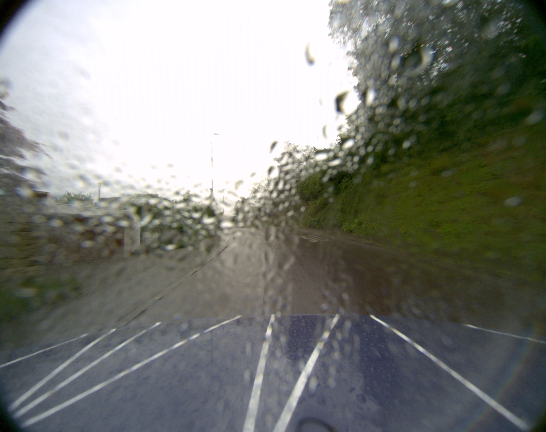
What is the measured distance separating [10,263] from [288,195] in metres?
34.3

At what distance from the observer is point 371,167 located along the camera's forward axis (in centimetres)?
1516

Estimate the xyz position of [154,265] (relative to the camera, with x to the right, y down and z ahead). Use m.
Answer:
(-4.32, 1.70, 6.94)

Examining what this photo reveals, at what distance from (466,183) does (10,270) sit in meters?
12.8

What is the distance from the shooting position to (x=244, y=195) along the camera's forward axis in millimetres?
75115

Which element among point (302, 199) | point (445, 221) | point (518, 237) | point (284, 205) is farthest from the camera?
point (284, 205)

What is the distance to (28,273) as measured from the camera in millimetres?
3417

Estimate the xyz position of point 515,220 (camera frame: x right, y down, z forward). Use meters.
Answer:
(6.92, 0.08, 5.50)

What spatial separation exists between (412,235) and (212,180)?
13.0m

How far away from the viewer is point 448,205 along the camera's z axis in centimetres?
788

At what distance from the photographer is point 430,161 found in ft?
32.2

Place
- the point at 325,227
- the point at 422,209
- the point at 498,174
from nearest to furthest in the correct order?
the point at 498,174
the point at 422,209
the point at 325,227

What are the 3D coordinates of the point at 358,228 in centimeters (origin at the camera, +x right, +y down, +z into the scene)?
(546, 70, 1242)

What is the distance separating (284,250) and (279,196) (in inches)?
1294

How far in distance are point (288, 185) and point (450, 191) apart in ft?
106

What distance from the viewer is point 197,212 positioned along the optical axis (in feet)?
46.5

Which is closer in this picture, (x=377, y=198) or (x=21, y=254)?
(x=21, y=254)

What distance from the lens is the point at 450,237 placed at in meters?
7.11

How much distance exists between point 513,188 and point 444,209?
2199 millimetres

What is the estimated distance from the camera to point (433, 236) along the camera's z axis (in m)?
7.95

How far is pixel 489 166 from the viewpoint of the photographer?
7068mm

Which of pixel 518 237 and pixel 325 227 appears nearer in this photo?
pixel 518 237

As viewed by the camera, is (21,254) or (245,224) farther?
(245,224)
